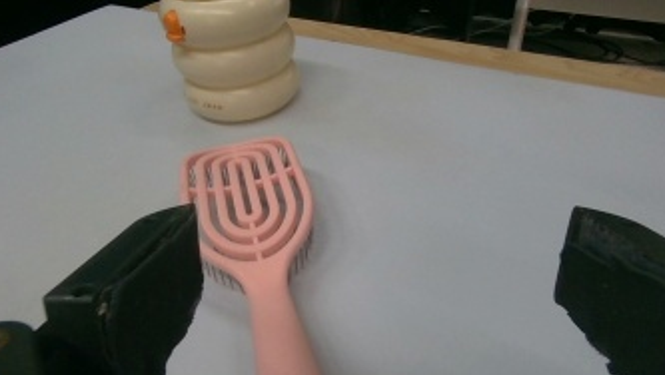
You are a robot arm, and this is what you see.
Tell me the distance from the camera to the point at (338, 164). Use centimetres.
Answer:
31.8 centimeters
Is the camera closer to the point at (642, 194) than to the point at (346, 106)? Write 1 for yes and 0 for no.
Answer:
1
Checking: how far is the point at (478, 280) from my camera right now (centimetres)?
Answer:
23.1 centimeters
